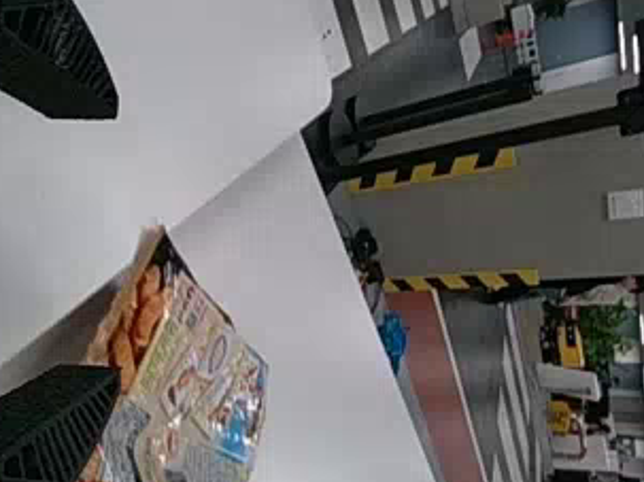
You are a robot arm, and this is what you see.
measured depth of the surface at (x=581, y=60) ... 485 inches
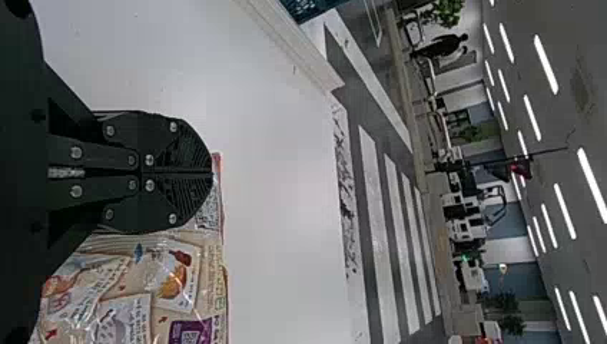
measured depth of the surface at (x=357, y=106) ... 141 inches
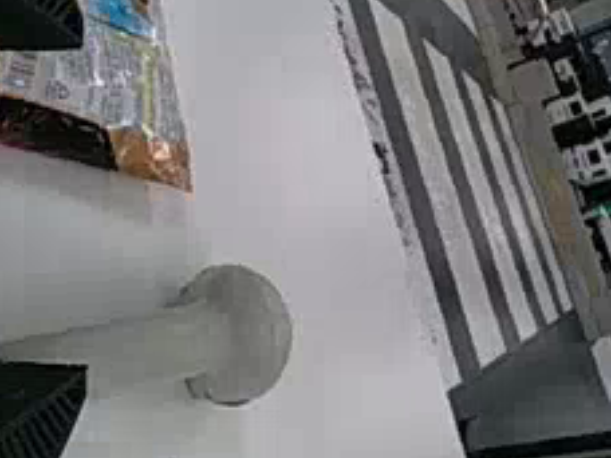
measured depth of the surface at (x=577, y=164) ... 334 inches
